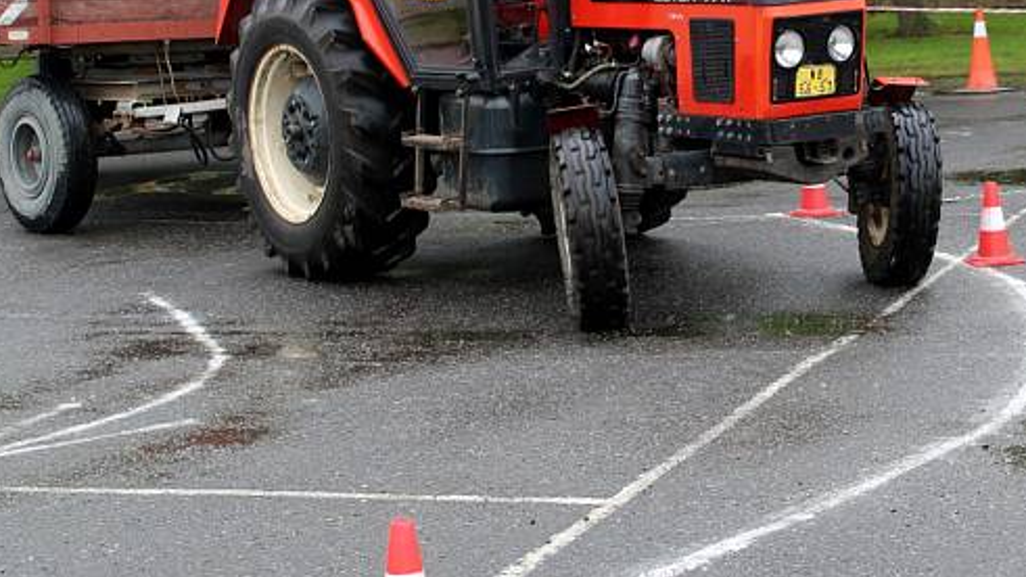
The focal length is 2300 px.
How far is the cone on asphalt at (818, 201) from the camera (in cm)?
1383.6
